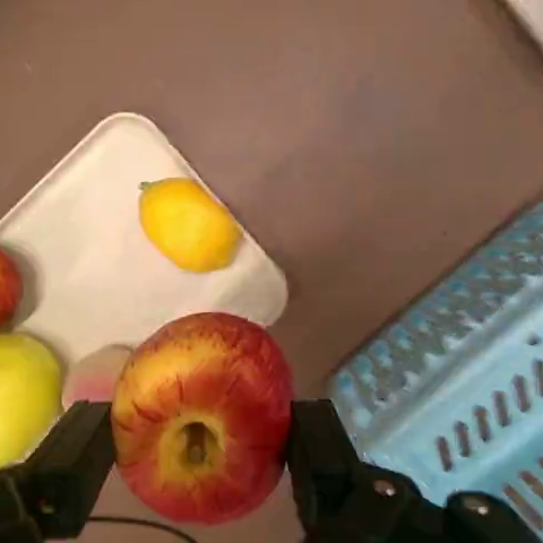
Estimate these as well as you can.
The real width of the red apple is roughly 5.1 cm.
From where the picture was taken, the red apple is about 12.0 cm away.
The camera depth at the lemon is 32.1 cm.
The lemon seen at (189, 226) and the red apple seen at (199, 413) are 21.5 cm apart.
